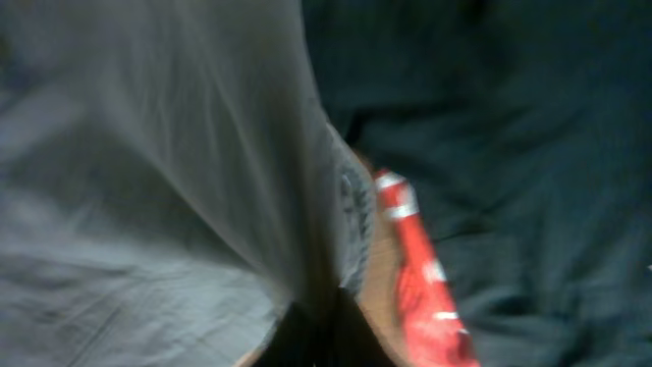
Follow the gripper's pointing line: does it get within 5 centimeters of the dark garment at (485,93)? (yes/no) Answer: no
